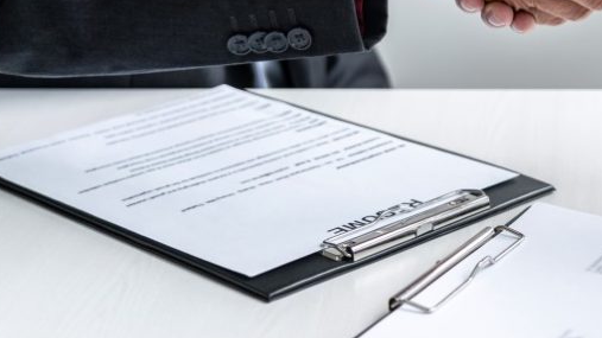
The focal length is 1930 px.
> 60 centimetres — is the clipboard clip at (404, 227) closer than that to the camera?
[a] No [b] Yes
[a]
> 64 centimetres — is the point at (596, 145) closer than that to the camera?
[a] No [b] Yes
[a]
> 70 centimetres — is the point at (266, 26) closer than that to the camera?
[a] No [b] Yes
[a]
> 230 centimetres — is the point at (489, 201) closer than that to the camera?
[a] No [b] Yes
[b]
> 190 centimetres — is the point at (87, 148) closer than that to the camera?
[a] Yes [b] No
[a]
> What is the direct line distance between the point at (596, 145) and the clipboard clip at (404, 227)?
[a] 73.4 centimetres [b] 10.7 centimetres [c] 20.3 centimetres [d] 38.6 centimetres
[c]
